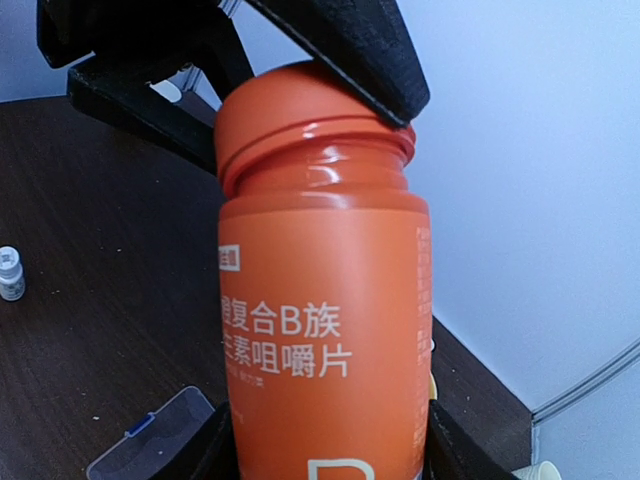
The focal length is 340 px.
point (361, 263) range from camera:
6.3 centimetres
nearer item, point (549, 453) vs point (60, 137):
point (60, 137)
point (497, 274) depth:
59.9 centimetres
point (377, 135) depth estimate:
6.7 centimetres
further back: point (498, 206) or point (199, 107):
point (199, 107)
